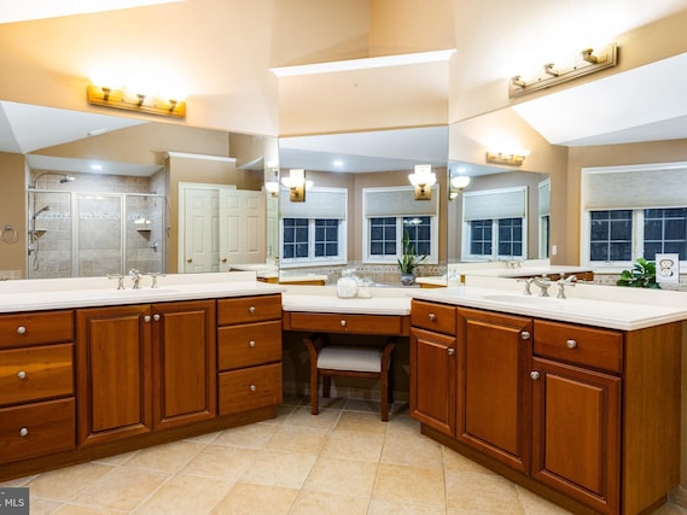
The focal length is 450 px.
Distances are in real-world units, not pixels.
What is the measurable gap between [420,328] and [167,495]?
1536 mm

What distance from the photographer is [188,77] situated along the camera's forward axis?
115 inches

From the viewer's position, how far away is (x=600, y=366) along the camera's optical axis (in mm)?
1746

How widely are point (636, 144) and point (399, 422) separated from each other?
2.03 metres

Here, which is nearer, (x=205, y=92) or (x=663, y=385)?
(x=663, y=385)

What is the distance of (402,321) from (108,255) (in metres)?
1.83

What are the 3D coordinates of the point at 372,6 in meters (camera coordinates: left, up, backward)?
(-0.22, 1.93, -3.45)

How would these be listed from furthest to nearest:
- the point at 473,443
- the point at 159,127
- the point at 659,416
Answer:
the point at 159,127
the point at 473,443
the point at 659,416

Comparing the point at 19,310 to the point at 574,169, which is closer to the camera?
the point at 19,310

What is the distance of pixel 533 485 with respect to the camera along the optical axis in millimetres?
2084

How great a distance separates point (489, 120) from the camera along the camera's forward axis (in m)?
2.79

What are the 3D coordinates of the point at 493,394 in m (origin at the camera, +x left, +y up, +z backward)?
(-0.72, -0.66, -2.18)

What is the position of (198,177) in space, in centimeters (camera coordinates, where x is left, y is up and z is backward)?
(97, 54, -298)

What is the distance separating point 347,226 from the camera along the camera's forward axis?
3.16 meters

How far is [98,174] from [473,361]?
238 centimetres

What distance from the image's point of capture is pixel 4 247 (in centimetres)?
237

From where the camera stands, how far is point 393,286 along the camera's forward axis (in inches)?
124

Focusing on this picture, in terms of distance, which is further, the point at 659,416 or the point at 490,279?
the point at 490,279

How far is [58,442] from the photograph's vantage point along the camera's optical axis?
2129mm

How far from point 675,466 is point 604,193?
128 cm

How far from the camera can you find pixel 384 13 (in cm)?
337

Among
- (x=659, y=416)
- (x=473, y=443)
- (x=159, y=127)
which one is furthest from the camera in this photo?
(x=159, y=127)

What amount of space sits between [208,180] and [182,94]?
0.57m
